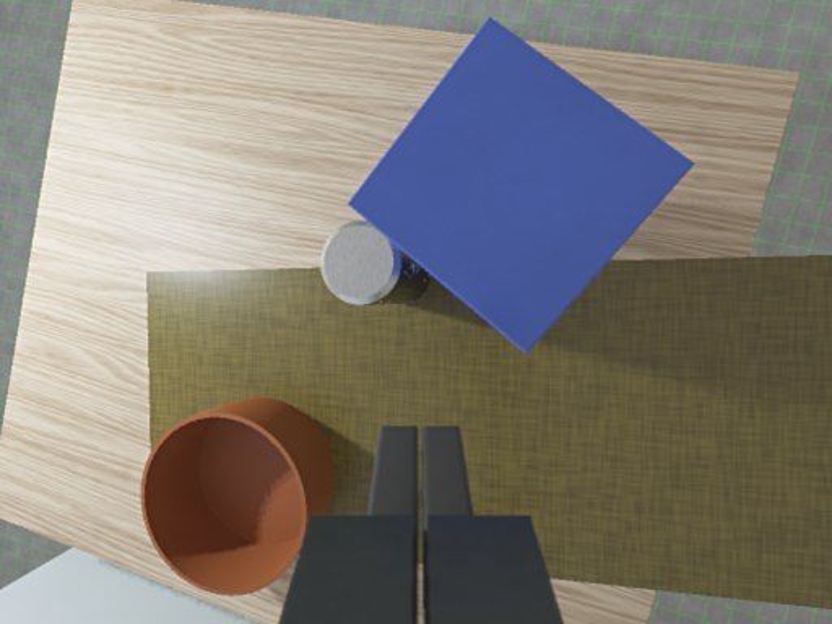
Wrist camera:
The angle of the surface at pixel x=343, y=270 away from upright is 90 deg.
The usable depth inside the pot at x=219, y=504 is 6.5 cm.
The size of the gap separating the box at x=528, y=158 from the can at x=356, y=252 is 0.5 cm.
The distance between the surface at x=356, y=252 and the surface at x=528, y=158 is 14.0 cm.
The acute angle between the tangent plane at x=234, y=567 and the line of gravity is 1 deg.
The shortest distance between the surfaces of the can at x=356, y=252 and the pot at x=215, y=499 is 14.0 cm.
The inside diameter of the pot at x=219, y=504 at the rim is 15.0 cm.
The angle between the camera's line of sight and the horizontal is 79 deg.
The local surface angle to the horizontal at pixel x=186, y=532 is 88 deg.
